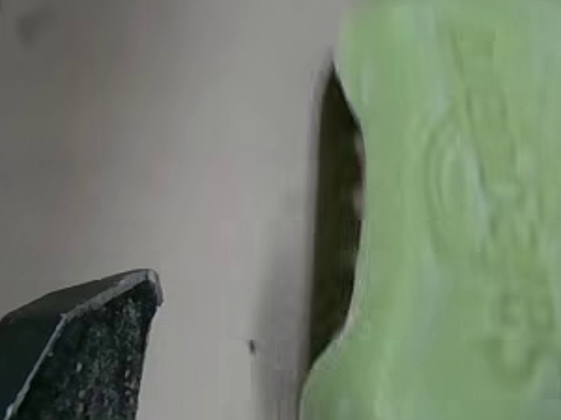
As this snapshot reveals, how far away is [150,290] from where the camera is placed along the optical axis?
0.10m

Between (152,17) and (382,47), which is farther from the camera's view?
(152,17)

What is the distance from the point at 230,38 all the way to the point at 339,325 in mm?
65

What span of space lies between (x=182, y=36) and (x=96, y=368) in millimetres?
89

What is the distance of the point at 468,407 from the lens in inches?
3.61

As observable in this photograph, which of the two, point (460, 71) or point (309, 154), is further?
point (309, 154)

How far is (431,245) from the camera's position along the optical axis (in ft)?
0.33

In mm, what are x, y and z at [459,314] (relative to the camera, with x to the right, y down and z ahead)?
(24, 14, 97)

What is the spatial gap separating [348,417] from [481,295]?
24 mm

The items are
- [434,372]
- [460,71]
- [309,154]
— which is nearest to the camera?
[434,372]

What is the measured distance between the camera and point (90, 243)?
13.5 cm

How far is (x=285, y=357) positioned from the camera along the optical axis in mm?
122

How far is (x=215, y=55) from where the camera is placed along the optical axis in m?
0.15

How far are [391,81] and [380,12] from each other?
0.01 meters

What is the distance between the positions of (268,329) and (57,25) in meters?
0.08

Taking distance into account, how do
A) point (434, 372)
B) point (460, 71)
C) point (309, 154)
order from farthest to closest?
point (309, 154)
point (460, 71)
point (434, 372)

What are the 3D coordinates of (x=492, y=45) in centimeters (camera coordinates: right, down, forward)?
(3.4, -2.6, 11.5)

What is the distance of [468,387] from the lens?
0.09 metres

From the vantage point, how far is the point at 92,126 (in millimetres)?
145

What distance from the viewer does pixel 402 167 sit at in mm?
110

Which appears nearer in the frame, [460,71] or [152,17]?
[460,71]

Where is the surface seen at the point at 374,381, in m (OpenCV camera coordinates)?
(0.012, 0.023, 0.095)
